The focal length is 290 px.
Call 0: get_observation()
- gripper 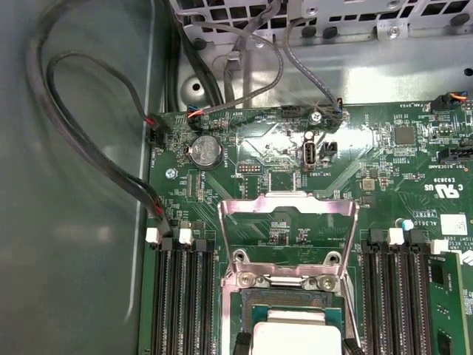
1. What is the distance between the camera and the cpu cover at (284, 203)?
Approx. 13cm.
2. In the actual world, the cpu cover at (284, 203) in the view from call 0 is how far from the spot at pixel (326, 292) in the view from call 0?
Approx. 7cm.
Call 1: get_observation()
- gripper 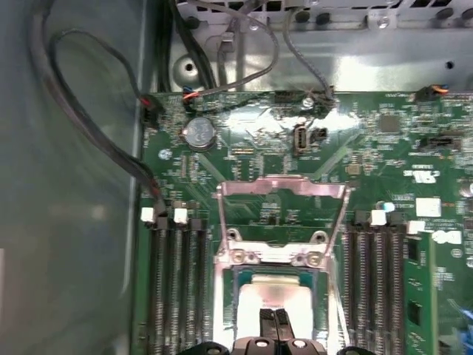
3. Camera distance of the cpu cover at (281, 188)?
Approx. 19cm.
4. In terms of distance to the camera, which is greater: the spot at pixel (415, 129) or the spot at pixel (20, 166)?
The spot at pixel (415, 129).
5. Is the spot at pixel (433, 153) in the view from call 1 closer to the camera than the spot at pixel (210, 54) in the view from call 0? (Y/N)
Y.
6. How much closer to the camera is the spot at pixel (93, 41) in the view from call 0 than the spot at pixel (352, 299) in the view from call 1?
3cm.
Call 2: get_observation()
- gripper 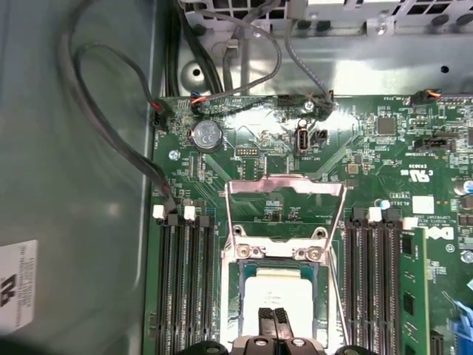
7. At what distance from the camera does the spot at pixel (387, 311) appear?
Approx. 18cm.
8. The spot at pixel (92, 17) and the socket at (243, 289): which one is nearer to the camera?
The spot at pixel (92, 17).
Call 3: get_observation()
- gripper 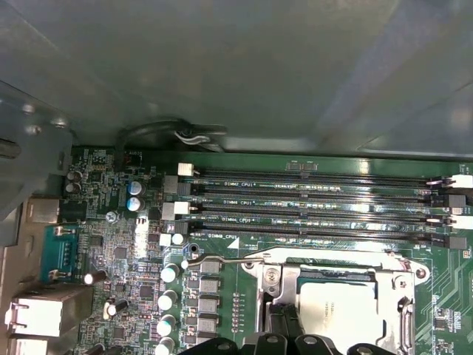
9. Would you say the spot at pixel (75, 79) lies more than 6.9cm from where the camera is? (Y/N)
Y.
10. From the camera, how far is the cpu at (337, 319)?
Approx. 15cm.
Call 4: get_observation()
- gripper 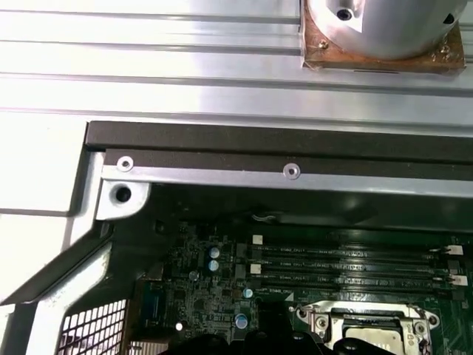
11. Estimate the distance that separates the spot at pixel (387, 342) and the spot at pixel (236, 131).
Approx. 20cm.
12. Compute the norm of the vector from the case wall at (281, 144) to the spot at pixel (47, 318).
Approx. 9cm.
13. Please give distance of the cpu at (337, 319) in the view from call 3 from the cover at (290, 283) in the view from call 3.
Approx. 3cm.
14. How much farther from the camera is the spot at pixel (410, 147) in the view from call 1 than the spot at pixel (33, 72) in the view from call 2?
8cm.
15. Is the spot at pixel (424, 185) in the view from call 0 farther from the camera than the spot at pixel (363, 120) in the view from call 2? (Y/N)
N.
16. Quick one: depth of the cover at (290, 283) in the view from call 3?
Approx. 16cm.
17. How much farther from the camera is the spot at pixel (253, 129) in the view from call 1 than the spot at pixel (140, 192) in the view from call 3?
3cm.
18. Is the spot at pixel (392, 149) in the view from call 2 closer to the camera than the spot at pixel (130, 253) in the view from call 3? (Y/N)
N.
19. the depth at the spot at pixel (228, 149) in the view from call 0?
Approx. 19cm.
